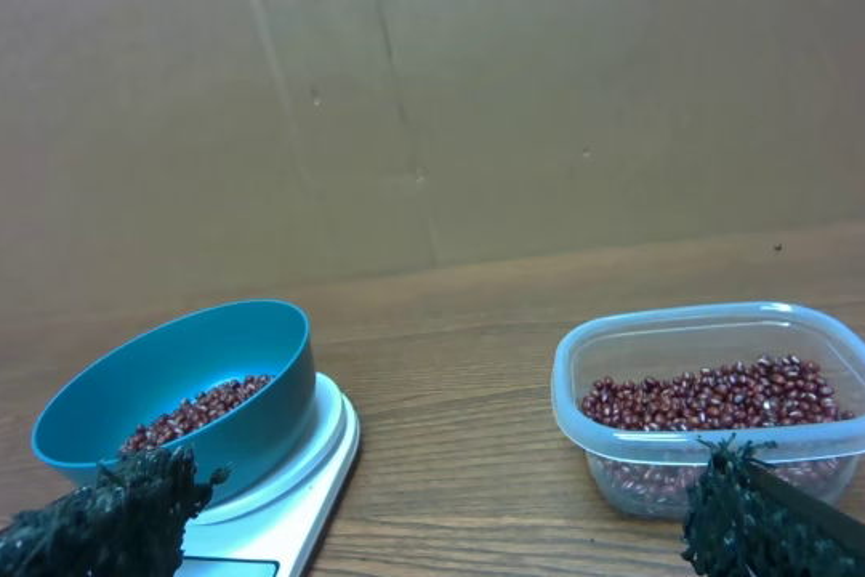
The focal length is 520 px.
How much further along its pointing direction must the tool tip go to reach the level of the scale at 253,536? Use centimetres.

Close to 14.1 centimetres.

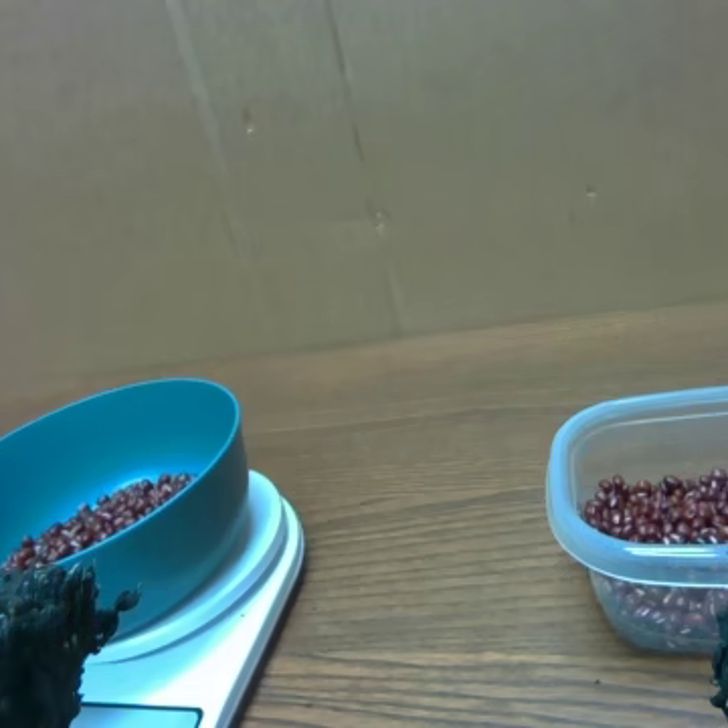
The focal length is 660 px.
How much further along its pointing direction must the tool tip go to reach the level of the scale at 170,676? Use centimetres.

Close to 14.1 centimetres.

